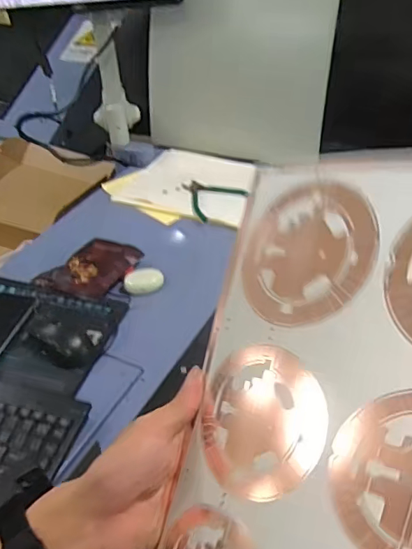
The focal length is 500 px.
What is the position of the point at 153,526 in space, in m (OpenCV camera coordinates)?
(-0.035, 0.169, 0.320)

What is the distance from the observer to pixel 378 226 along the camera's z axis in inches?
11.26

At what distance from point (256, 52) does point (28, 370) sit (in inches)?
29.77

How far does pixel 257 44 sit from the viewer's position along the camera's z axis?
1024 millimetres

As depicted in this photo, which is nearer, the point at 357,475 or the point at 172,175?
the point at 357,475

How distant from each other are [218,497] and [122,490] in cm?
6.0

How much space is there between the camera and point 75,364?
618 mm

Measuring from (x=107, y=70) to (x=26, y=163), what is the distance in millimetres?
581

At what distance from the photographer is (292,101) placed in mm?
1076

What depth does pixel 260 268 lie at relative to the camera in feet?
1.102

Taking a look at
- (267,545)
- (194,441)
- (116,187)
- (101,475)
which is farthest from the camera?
(116,187)

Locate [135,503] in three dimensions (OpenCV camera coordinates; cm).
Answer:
(-4.6, 14.8, 30.9)

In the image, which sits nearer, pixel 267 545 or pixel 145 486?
pixel 267 545

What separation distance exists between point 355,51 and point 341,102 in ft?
0.289

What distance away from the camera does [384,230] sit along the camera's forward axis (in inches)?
11.16

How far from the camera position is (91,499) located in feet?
0.970

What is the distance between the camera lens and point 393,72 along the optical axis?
101.4 centimetres

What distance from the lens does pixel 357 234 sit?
0.963 ft

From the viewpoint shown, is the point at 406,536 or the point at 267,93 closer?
the point at 406,536

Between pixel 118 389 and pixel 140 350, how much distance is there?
0.073 metres

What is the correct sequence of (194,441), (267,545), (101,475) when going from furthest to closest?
(194,441)
(101,475)
(267,545)

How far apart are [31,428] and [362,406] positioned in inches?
14.91

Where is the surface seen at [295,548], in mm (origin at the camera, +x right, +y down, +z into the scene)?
(48, 148, 262)
